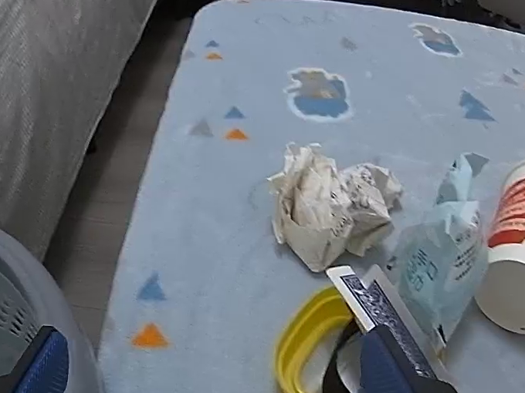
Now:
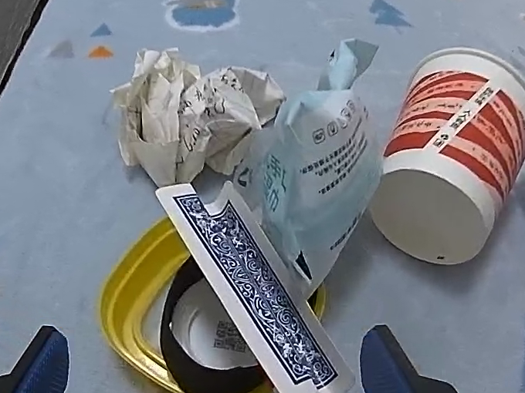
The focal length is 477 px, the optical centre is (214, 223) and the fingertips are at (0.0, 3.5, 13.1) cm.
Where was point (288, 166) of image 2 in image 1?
[441, 262]
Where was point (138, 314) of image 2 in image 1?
[296, 366]
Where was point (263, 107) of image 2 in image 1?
[386, 199]
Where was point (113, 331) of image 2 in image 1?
[282, 380]
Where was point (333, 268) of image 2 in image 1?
[451, 335]
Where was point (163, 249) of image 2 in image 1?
[317, 315]
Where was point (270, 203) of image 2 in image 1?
[414, 285]
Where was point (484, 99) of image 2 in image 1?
out of view
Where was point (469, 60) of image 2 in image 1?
out of view
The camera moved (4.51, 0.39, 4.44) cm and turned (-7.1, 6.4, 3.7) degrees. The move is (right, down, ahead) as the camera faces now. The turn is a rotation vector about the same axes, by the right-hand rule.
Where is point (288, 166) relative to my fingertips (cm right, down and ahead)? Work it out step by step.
Same point in image 1: (441, 262)
Lens distortion: too large to triangulate
Estimated depth ≈ 13.3 cm
Right of the camera = (x - centre x) × depth / focal length = (288 - 214) × 13.3 / 477 = 2.1 cm
Down from the camera = (y - centre y) × depth / focal length = (166 - 223) × 13.3 / 477 = -1.6 cm
Offset = (right, down, depth) - fingertips = (2.1, -1.6, 13.3) - (0.0, 3.5, 13.1) = (2.1, -5.1, 0.2) cm
Would closing now pinch that exact spot? no
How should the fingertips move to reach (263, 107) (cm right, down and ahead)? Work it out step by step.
Same point in image 1: (386, 199)
Lens distortion: too large to triangulate
Estimated depth ≈ 23.8 cm
Right of the camera ≈ 2.5 cm
Down from the camera ≈ -6.0 cm
Offset = (right, down, depth) - fingertips = (2.5, -6.0, 23.8) - (0.0, 3.5, 13.1) = (2.5, -9.5, 10.7) cm
Would closing now pinch that exact spot? no
